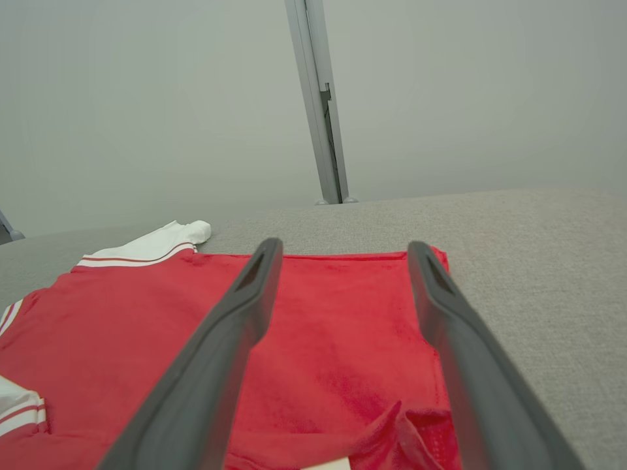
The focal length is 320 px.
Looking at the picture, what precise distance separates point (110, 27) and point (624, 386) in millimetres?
936

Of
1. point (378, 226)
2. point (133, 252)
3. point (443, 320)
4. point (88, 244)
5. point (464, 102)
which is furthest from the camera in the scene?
point (464, 102)

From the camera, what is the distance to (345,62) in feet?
2.019

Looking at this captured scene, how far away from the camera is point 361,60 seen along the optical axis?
1.989 ft

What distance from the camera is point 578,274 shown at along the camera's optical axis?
24.5 centimetres

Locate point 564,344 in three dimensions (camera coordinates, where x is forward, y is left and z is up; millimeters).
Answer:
(195, -168, -75)

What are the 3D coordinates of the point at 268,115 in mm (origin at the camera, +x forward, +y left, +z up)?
(698, 96, 258)

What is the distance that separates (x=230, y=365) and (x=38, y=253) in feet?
1.964

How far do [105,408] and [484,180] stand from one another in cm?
72.4

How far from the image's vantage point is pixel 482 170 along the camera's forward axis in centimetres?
66.1

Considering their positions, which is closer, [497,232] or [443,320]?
[443,320]

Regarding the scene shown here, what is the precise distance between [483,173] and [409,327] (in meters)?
0.570

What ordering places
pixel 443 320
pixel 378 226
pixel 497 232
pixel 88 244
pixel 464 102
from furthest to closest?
pixel 464 102 > pixel 88 244 > pixel 378 226 > pixel 497 232 > pixel 443 320

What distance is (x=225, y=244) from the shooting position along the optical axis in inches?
15.98

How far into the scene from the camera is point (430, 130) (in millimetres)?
644

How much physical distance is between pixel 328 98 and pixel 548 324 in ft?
1.936

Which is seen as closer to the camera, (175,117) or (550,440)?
(550,440)

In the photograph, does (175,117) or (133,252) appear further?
(175,117)

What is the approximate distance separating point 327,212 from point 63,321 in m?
0.304

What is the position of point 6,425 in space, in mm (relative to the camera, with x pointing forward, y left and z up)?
(220, 203, -127)

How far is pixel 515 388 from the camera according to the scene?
58 millimetres

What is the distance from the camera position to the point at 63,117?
31.39 inches

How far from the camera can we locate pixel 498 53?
54.7cm
